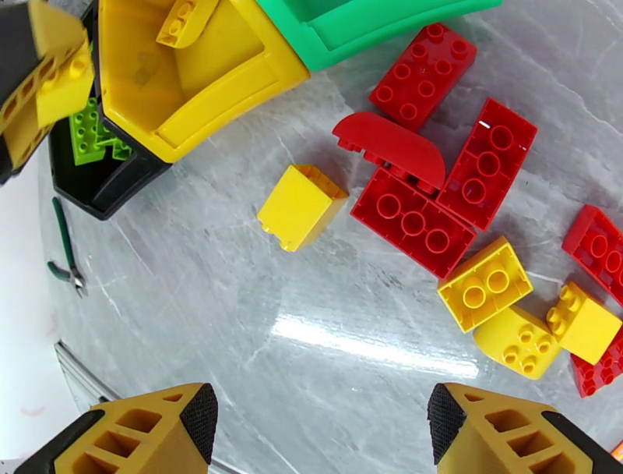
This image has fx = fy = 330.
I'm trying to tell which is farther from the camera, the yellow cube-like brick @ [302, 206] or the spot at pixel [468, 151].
the yellow cube-like brick @ [302, 206]

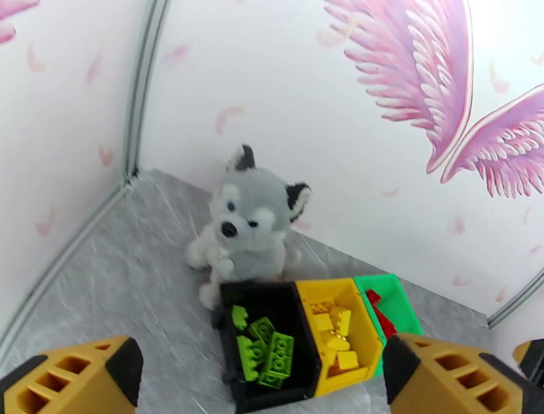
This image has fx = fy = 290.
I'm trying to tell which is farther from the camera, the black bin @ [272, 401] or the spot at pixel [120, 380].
the black bin @ [272, 401]

